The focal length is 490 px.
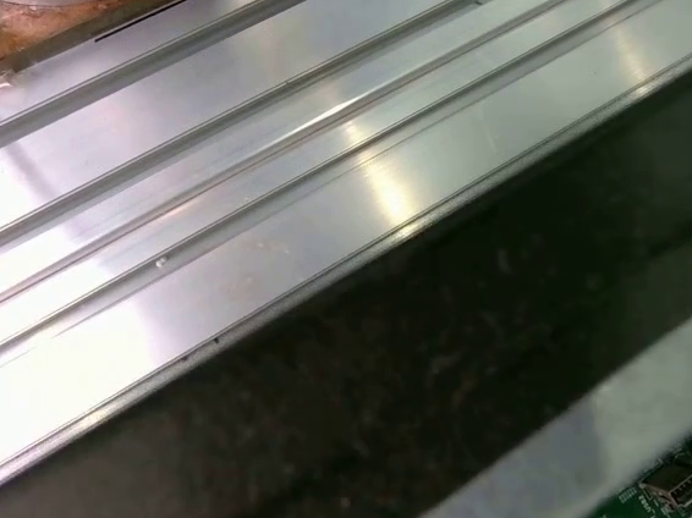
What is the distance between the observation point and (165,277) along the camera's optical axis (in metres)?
0.195

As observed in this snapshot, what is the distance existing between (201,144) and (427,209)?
10.0 centimetres

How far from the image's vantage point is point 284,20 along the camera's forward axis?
22.0 cm

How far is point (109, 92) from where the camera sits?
205 millimetres

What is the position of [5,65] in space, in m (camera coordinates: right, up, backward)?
(-0.138, 0.079, -0.197)

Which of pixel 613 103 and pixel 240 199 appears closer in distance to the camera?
pixel 240 199

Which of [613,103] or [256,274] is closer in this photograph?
[256,274]

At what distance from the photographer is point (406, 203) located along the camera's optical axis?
0.212 metres

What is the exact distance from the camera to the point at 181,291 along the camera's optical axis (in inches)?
7.67

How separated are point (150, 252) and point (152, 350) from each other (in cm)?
3.9

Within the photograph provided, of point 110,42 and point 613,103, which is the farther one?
point 613,103

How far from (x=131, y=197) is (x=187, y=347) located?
66 millimetres

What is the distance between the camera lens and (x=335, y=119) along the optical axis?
21.5 centimetres

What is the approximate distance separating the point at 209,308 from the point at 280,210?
50 millimetres

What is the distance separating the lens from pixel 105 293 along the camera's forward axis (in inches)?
7.52

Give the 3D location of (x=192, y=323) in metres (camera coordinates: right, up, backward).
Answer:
(-0.062, -0.026, -0.193)

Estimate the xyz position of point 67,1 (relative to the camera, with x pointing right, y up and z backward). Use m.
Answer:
(-0.114, 0.105, -0.199)

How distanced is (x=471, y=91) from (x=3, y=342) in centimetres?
22.3

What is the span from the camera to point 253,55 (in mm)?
215

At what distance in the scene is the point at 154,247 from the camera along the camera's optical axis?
19.6 centimetres

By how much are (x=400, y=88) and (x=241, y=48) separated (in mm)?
72
